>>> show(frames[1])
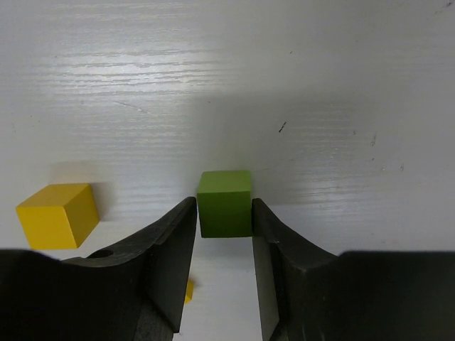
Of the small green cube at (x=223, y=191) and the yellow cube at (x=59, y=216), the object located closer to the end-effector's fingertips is the small green cube.
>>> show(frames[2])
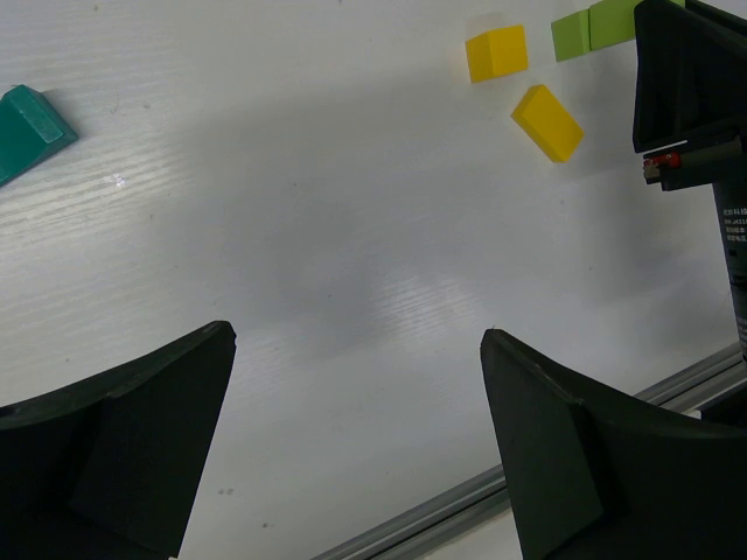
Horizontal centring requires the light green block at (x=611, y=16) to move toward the left.
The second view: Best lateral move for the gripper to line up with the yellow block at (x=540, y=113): right.
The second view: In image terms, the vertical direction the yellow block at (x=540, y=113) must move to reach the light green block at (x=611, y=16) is up.
